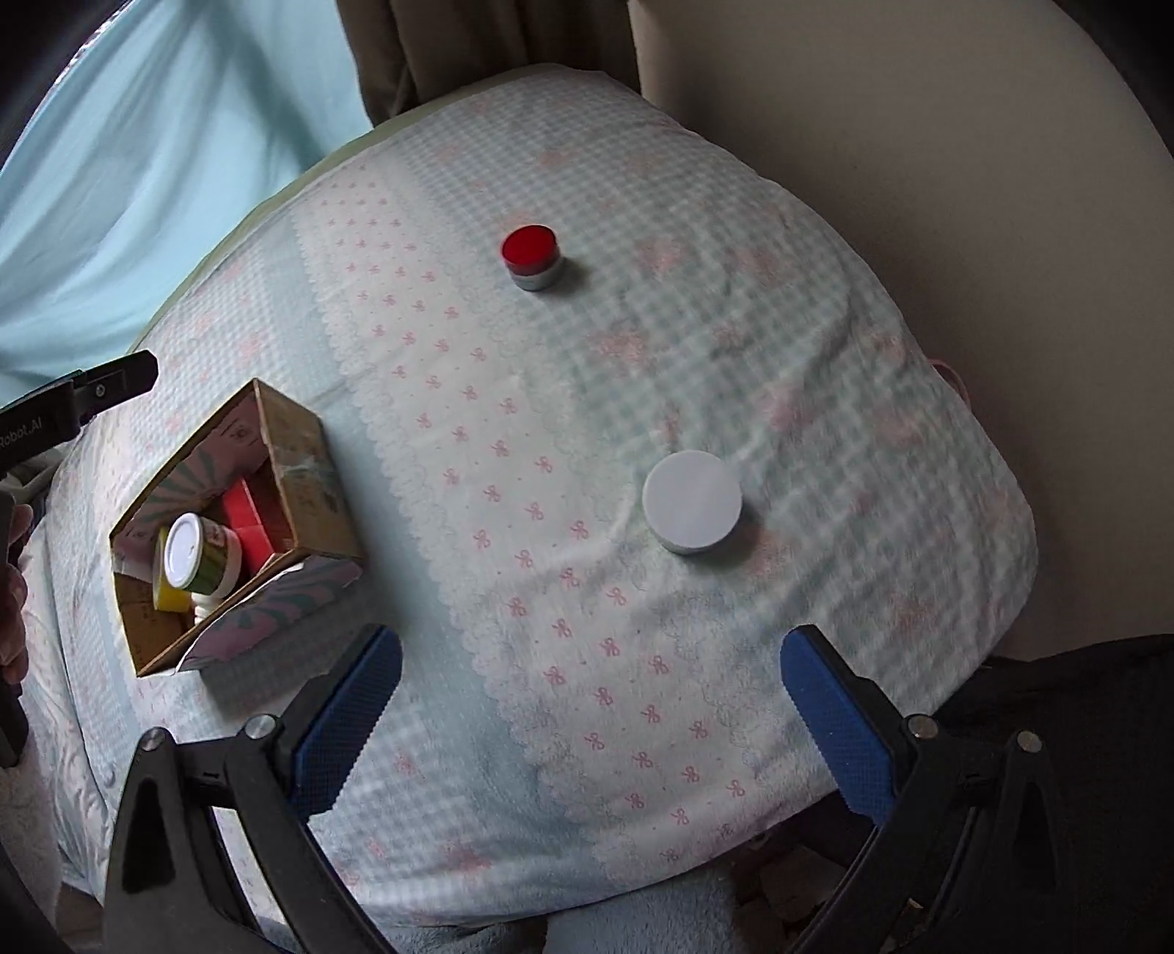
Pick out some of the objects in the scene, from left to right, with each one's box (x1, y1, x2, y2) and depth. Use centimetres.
cardboard box: [110, 379, 362, 677]; 34.7 cm
red box: [220, 467, 280, 579]; 33.9 cm
red-lidded jar: [500, 225, 564, 291]; 35.7 cm
white round container: [642, 450, 743, 555]; 30.2 cm

